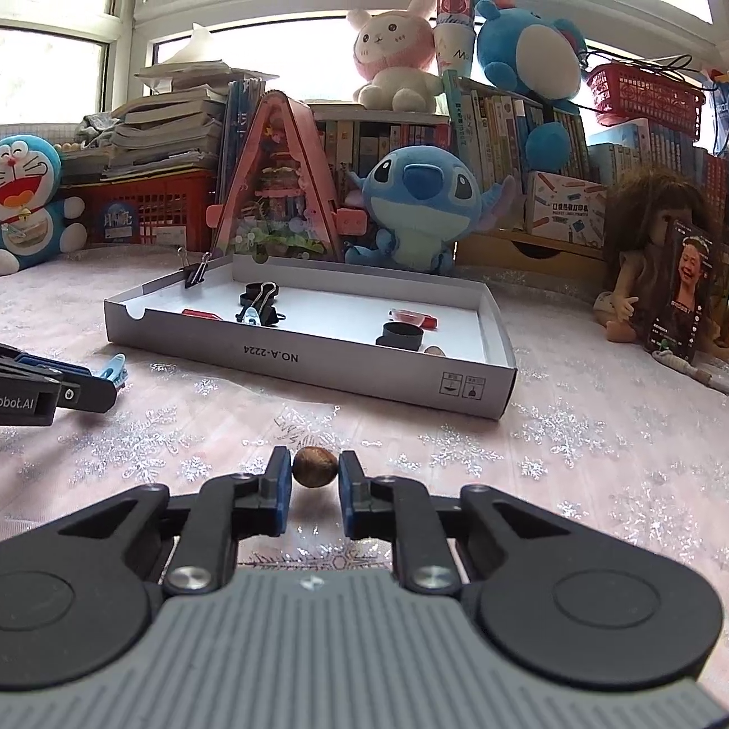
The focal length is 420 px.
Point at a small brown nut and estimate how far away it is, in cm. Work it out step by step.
Location: (314, 467)
Opposite edges: (315, 446), (315, 488)
Span in the image = 488 - 446 = 42 px
Actual span ~ 1.5 cm
Distance = focal length * actual span / span in the image = 420 * 1.5 / 42 = 15.0 cm
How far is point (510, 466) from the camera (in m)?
0.197
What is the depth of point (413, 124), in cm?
53.8
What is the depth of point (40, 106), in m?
0.619
